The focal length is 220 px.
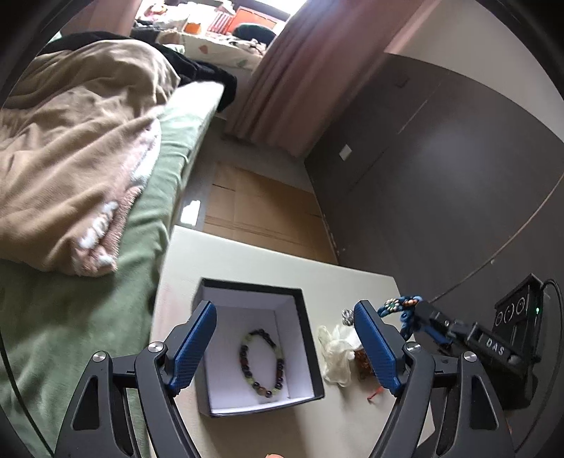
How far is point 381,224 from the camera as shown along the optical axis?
90.3 cm

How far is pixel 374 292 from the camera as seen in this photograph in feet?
1.22

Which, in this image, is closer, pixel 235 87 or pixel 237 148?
pixel 235 87

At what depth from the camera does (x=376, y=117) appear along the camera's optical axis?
3.347 feet

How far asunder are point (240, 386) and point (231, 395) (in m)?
0.01

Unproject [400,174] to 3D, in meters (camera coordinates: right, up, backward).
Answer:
(0.527, 0.318, -0.845)

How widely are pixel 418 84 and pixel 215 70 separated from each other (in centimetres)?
103.9

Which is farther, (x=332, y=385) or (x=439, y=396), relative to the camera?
(x=439, y=396)

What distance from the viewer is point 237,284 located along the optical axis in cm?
18.8

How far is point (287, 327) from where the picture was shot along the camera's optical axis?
0.22m

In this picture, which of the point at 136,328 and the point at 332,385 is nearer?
the point at 136,328

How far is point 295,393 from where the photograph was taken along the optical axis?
0.604 ft

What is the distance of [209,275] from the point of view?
24.0cm

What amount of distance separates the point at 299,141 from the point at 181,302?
152.9 cm

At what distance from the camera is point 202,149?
1.15m

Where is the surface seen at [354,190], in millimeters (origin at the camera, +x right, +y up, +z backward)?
(381, 295, -1104)

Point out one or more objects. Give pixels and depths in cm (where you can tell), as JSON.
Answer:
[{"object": "beige blanket", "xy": [77, 159]}, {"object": "white table", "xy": [246, 261], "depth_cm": 28.1}, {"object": "black jewelry box", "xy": [310, 345], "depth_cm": 18.9}, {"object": "crumpled white plastic bag", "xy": [336, 352], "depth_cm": 24.5}, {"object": "green sheet", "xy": [70, 317]}, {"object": "dark wall", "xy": [440, 176], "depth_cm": 65.8}]

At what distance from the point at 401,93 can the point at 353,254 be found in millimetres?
954
